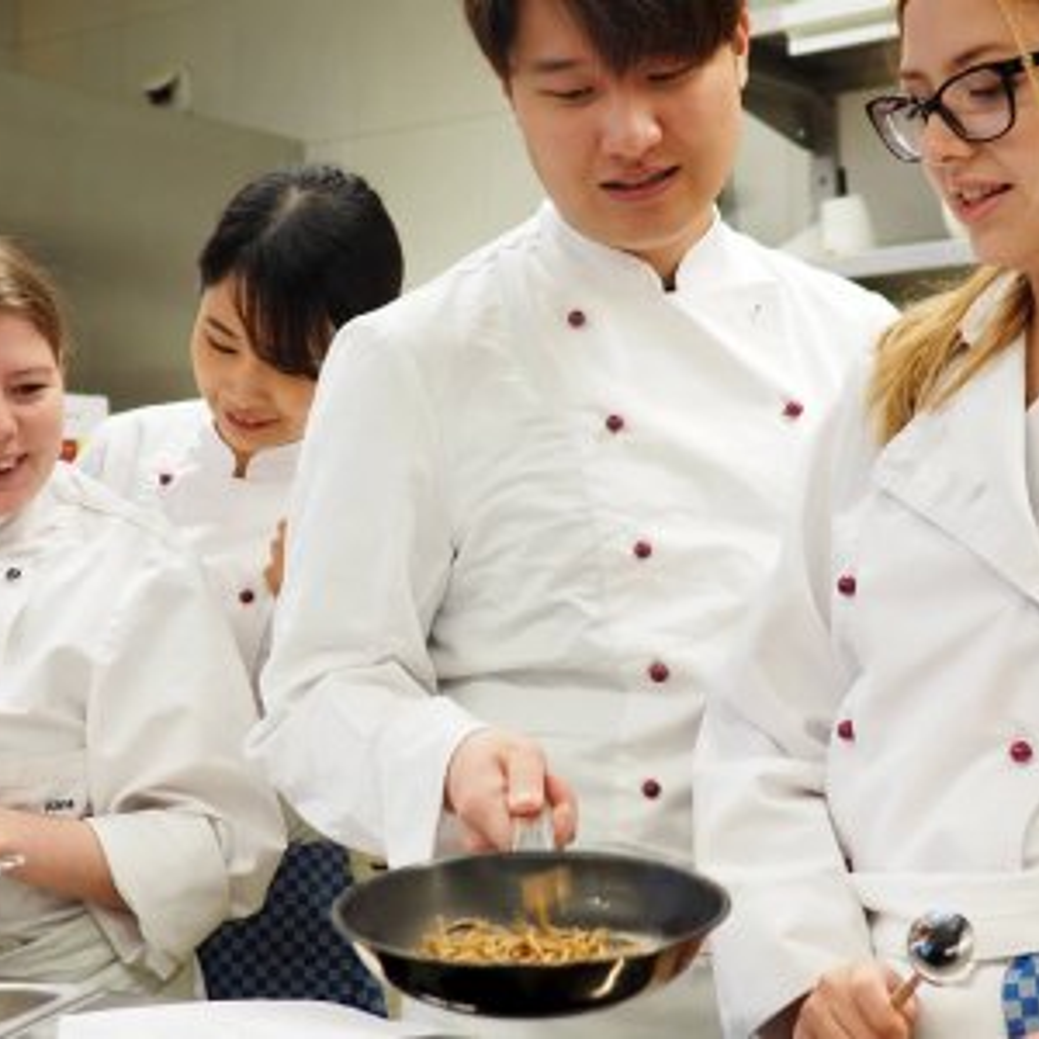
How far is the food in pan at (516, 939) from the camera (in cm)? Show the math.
Opposite edges: (422, 938), (636, 951)
Actual span: about 11.3 cm
Apparent span = sqrt((636 - 422)^2 + (951 - 938)^2) = 214 px
Focal length: about 1900 px
Distance from the camera = focal length * actual span / apparent span = 1900 * 11.3 / 214 = 100.3 cm
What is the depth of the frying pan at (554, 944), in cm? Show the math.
Opposite edges: (332, 917), (730, 904)
Actual span: about 21.2 cm
Apparent span = sqrt((730 - 332)^2 + (917 - 904)^2) = 398 px
Distance from the camera = focal length * actual span / apparent span = 1900 * 21.2 / 398 = 101.2 cm
